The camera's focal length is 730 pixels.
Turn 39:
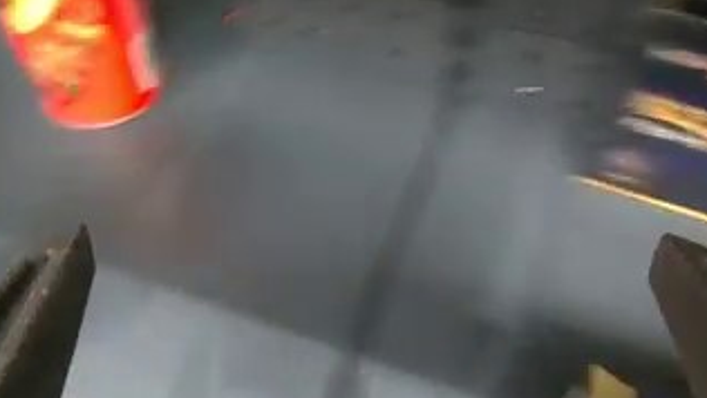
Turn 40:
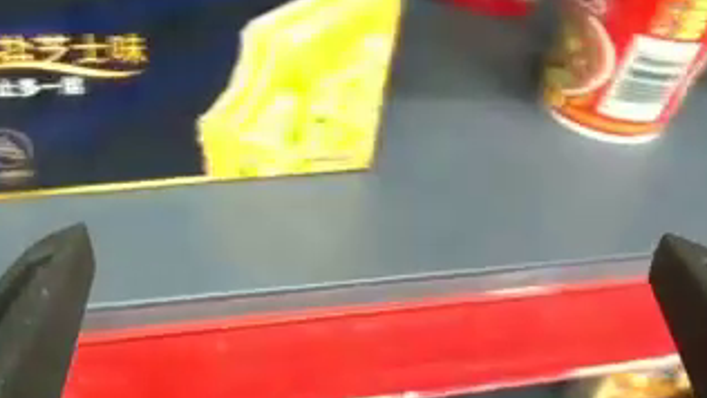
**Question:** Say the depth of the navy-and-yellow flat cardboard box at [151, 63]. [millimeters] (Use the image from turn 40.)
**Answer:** Approximately 269 millimetres.

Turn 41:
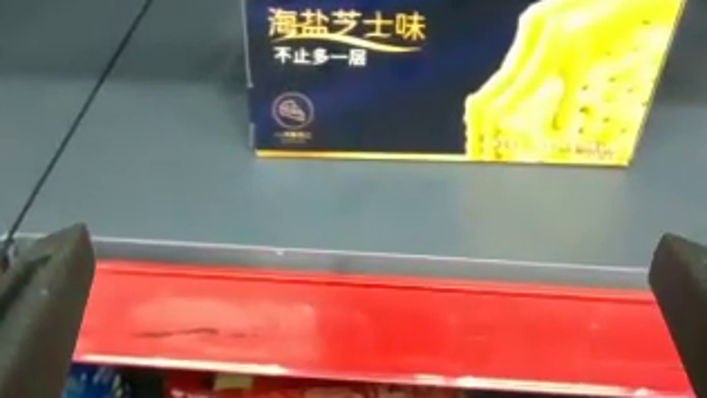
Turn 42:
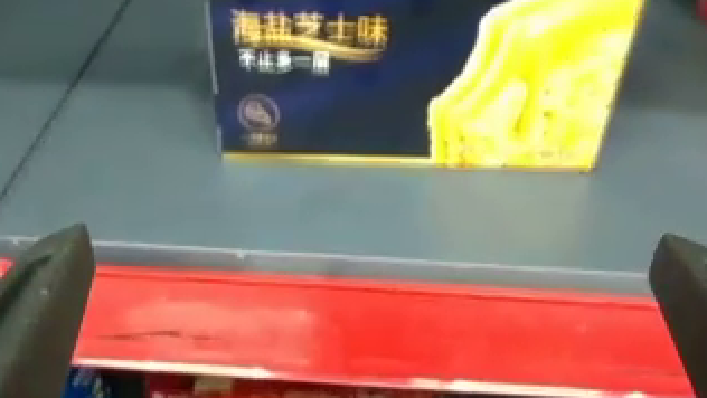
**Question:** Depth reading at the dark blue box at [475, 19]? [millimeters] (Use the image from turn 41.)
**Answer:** About 292 millimetres.

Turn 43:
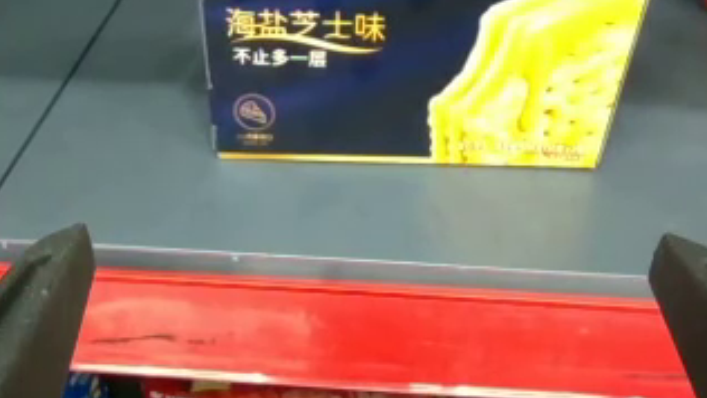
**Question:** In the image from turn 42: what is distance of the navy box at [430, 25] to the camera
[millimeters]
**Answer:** It's 295 millimetres away.

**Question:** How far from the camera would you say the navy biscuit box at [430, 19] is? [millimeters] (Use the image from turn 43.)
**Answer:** 287 millimetres or so.

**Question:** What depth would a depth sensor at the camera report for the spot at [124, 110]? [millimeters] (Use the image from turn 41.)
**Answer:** 349 millimetres, roughly.

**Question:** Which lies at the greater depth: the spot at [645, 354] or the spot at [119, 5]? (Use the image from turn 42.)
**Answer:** The spot at [119, 5] is further away.

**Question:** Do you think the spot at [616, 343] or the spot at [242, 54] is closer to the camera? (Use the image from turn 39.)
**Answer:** The spot at [616, 343] is closer.

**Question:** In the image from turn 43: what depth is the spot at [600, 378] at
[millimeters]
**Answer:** Approximately 268 millimetres.

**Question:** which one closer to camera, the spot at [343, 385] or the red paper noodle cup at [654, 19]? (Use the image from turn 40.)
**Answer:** The spot at [343, 385] sits closer.

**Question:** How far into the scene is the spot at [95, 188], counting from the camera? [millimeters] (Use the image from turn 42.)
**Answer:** Maybe 305 millimetres.

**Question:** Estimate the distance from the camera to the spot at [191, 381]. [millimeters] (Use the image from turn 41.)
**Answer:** Estimated at 583 millimetres.

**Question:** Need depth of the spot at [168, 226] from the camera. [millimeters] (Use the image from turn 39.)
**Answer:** That's 382 millimetres.

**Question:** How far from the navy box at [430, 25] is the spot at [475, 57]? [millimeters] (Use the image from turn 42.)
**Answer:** That's roughly 23 millimetres.

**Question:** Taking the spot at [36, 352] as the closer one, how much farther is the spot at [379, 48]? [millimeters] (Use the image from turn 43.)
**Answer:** Around 198 millimetres deeper.

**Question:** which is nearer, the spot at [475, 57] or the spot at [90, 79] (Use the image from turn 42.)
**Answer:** Closer: the spot at [475, 57]

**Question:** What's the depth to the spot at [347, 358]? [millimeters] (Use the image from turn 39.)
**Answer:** The camera is 337 millimetres from the spot at [347, 358].

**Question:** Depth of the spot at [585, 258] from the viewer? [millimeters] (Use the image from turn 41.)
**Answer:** Looks like 281 millimetres.

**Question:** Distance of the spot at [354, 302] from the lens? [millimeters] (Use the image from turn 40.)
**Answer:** That's 275 millimetres.

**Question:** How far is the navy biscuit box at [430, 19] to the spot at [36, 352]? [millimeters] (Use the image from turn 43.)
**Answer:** Around 223 millimetres.

